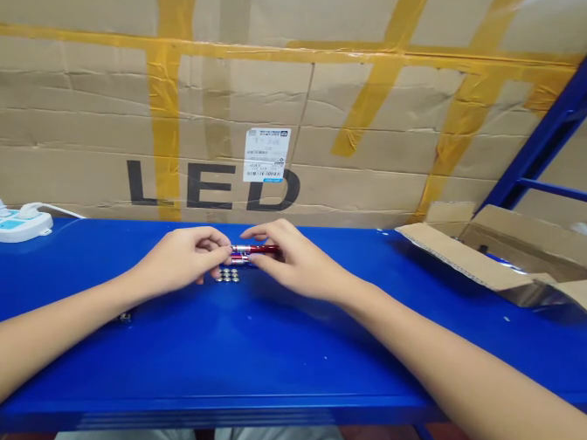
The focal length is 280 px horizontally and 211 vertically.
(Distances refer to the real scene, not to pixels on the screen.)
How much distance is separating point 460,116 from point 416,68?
0.142 metres

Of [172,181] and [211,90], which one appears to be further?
[172,181]

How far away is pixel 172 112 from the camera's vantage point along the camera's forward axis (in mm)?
407

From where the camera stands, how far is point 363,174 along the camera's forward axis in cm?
57.2

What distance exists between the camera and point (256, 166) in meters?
0.503

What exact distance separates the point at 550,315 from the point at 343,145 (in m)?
0.418

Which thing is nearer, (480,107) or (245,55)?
(245,55)

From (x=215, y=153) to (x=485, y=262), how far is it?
47.0cm

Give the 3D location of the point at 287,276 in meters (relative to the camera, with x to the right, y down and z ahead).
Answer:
(-0.009, 0.078, 0.301)

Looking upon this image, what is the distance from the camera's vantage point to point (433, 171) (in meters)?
0.614

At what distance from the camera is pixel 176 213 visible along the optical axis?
0.527m

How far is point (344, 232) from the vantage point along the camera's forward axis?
2.262 feet

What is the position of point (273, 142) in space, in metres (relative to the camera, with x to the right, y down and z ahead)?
(-0.038, -0.181, 0.481)

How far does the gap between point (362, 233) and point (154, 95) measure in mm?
551

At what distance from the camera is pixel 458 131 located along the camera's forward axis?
0.561 m

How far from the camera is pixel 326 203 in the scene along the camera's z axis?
1.949 feet

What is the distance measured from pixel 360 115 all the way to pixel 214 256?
39.5 cm

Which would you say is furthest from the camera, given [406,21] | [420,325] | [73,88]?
[406,21]

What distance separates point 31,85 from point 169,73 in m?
0.209

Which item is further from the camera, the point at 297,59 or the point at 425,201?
the point at 425,201

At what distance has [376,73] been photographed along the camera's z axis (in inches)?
17.74

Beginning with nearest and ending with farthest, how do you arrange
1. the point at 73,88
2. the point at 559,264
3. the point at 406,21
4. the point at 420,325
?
the point at 420,325 → the point at 73,88 → the point at 406,21 → the point at 559,264

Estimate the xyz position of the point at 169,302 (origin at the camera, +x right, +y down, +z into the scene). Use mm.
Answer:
(-154, 137, 325)
